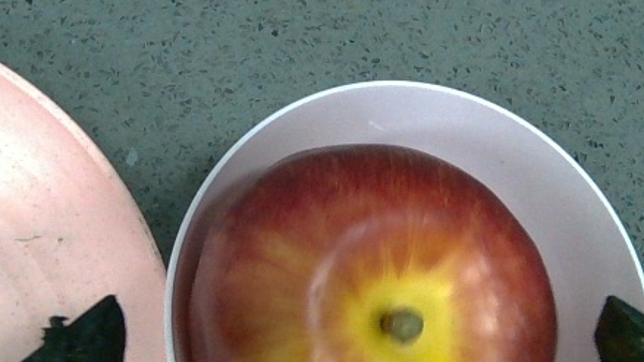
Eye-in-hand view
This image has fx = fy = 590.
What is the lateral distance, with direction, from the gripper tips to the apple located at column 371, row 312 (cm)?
right: 0.2
